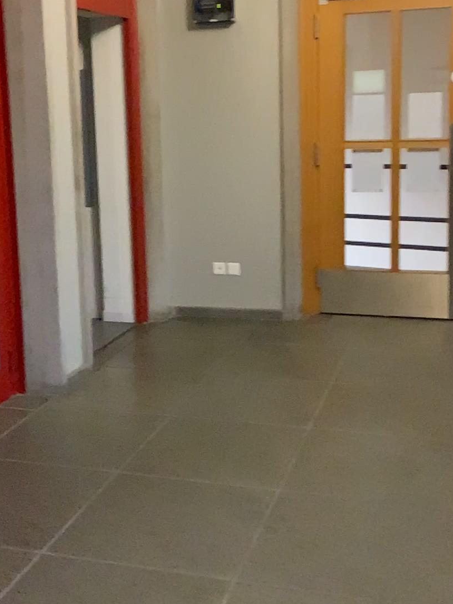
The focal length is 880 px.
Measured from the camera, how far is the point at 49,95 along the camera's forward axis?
173 inches

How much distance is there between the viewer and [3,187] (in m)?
4.50

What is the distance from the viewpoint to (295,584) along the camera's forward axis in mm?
2879

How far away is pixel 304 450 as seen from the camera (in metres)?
3.92

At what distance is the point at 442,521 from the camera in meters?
3.26

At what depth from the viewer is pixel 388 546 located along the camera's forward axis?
3.10 metres

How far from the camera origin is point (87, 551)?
3101mm

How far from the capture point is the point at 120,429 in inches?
165

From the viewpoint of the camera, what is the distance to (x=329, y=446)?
13.0ft

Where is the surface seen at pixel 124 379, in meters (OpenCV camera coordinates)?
(-0.57, 0.42, 4.95)
